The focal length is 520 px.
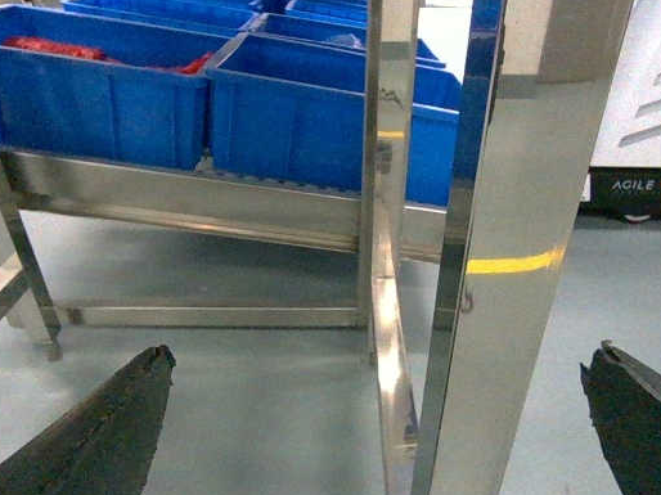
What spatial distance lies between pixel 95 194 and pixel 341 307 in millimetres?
460

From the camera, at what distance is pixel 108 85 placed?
80.6cm

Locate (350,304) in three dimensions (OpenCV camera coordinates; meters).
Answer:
(0.035, 0.102, 0.928)

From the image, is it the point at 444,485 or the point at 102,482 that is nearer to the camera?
the point at 102,482

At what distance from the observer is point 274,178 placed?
901 mm

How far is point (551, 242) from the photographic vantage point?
192 mm

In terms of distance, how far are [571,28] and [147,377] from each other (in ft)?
0.490

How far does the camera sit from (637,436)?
0.278 ft

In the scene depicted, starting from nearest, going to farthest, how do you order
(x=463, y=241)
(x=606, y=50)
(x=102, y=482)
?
(x=102, y=482)
(x=606, y=50)
(x=463, y=241)

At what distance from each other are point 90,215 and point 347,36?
2.901ft

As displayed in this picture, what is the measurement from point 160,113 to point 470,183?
749mm

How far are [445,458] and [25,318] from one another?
2.646 ft

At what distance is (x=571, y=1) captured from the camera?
0.148 m

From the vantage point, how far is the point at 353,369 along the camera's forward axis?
2.946 feet

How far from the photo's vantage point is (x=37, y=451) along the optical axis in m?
0.074

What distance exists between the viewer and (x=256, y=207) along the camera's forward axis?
86.3 cm

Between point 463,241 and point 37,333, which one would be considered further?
point 37,333

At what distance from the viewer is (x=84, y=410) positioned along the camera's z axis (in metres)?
0.082

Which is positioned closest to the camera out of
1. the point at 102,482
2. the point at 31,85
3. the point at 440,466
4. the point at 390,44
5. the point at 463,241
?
the point at 102,482

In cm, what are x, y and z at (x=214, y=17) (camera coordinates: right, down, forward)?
(-32.7, -64.5, 143.5)

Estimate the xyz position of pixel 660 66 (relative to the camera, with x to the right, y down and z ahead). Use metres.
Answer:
(0.744, -0.410, 1.159)

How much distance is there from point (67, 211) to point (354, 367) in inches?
22.17

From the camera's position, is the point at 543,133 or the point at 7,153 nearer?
the point at 543,133
